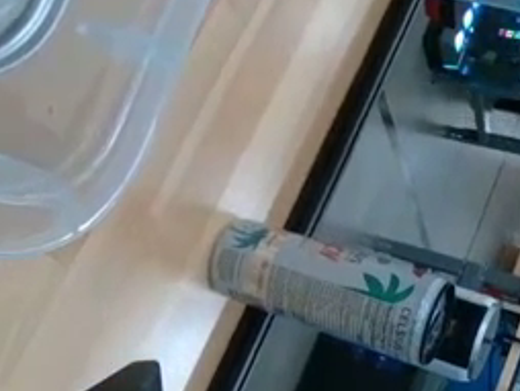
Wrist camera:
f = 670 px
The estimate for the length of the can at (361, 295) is 16.0 centimetres.
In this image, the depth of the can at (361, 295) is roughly 41.0 centimetres.
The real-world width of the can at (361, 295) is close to 5.5 centimetres.
